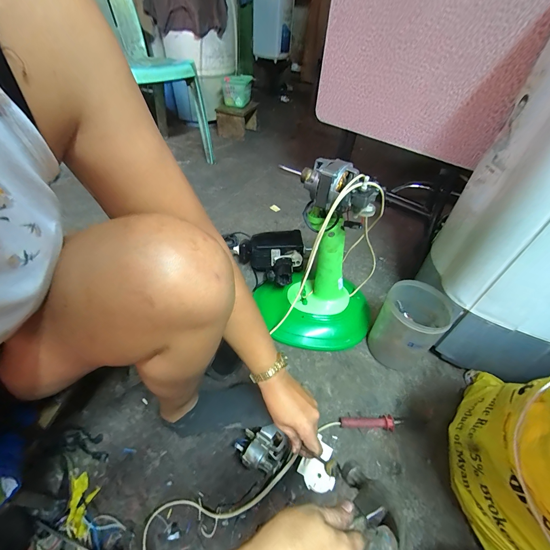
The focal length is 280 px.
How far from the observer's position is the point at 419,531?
1.546ft

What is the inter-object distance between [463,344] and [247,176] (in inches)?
43.97

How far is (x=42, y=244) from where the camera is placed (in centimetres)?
20.9

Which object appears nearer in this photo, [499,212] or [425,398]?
[499,212]

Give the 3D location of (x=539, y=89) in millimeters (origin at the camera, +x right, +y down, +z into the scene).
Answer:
(405, -284, 425)

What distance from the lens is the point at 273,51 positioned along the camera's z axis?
2.193 m

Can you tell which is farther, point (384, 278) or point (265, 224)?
point (265, 224)

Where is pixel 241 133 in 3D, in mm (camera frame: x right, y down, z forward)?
(-193, -816, 1599)

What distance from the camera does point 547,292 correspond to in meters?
0.487

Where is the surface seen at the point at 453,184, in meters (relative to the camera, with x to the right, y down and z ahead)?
(0.669, -0.341, 1.041)

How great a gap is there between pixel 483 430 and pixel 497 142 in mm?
516

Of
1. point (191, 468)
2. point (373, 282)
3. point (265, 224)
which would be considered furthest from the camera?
point (265, 224)

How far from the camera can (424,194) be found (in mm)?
1170

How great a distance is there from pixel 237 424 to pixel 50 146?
0.474 meters

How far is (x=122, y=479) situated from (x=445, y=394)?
2.240 ft

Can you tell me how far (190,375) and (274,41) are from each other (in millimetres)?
2626

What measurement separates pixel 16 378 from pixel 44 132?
27.0 cm

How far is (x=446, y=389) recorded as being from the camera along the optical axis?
65.0cm

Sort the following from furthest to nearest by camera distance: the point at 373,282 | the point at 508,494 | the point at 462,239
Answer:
the point at 373,282
the point at 462,239
the point at 508,494

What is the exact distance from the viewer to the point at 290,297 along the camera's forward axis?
762mm

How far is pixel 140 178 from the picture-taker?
23.8 centimetres

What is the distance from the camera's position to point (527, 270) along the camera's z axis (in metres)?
0.491
